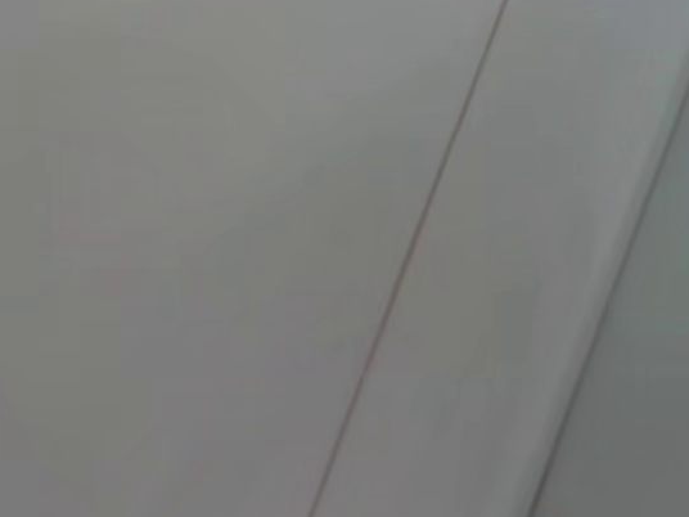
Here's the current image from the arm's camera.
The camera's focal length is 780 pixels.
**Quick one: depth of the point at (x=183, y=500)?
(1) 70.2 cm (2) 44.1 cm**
2

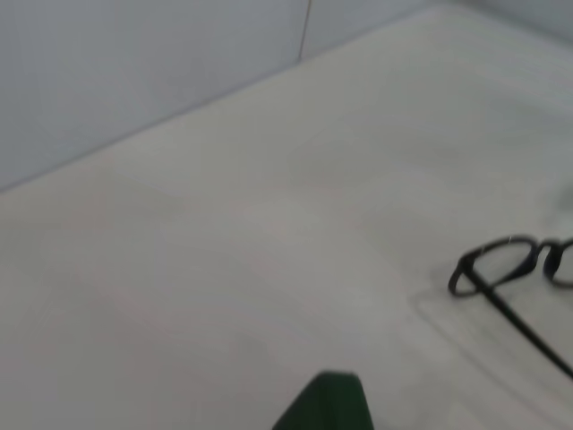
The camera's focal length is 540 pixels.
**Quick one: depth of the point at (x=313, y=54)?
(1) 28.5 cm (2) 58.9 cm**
2

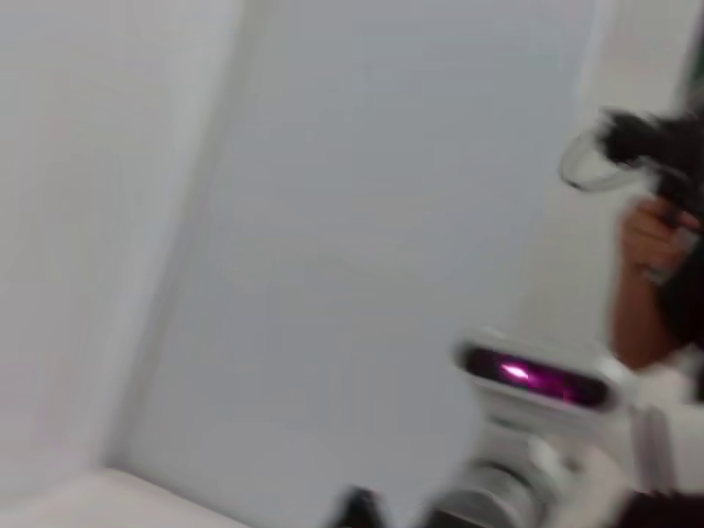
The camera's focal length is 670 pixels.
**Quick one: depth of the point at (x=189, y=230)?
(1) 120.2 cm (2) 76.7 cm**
2

